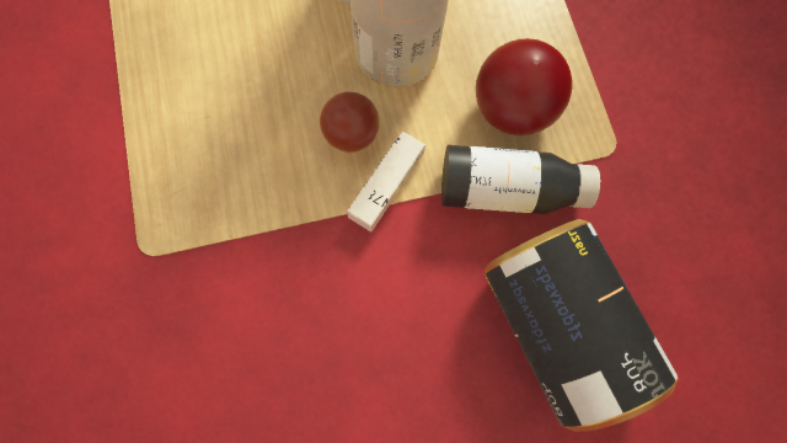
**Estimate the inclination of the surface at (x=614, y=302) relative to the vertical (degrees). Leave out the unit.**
68

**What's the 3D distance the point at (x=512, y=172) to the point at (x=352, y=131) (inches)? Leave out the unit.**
4.4

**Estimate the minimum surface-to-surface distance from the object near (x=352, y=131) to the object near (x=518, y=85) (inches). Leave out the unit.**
2.8

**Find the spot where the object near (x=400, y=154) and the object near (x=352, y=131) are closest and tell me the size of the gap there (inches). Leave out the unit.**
0.5

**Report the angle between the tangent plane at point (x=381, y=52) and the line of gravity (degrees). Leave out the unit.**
0

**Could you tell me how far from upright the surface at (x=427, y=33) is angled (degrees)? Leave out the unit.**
0

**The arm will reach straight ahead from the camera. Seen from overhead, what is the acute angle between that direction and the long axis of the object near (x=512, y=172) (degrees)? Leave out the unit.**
89

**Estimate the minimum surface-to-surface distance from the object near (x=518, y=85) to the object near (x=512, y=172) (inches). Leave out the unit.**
0.5

